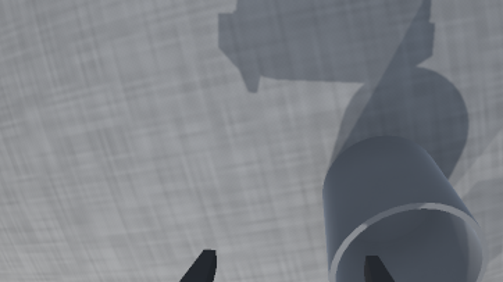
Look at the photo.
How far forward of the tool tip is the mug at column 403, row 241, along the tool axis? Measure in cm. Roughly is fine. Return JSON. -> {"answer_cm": 9}
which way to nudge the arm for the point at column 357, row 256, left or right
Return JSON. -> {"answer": "right"}
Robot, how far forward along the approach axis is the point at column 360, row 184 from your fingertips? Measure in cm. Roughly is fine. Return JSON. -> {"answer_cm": 5}
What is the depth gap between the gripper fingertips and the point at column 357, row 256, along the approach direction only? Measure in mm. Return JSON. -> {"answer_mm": 72}
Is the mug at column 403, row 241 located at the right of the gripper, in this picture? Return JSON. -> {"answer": true}
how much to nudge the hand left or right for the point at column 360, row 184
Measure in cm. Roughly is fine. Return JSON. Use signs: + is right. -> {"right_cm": 3}
